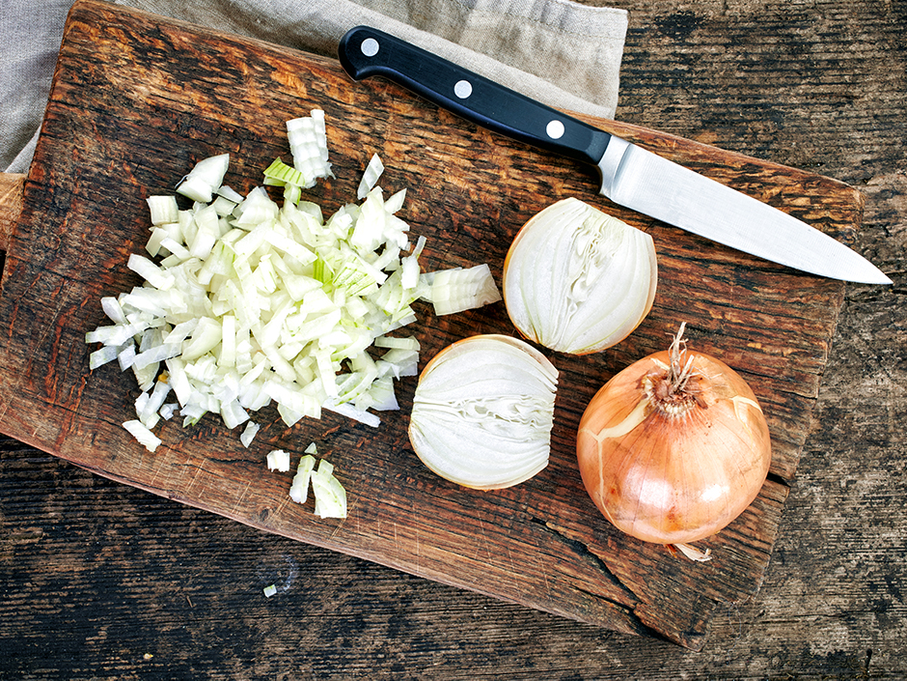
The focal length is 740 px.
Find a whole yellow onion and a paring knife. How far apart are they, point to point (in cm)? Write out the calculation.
Whole yellow onion: at (673, 446), depth ≈ 25.3 cm
Paring knife: at (613, 159), depth ≈ 28.4 cm
Gap across the image ≈ 10.6 cm
Depth gap = 28.4 − 25.3 = 3.1 cm
Total distance = √(gap across the image² + depth gap²) = √(10.6² + 3.1²) = 11.0 cm
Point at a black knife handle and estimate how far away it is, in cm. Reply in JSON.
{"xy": [470, 95], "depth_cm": 28.2}
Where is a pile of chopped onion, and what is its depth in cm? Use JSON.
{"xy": [274, 299], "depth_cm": 28.1}
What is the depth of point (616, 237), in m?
0.269
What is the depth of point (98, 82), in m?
0.290
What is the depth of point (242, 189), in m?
0.295
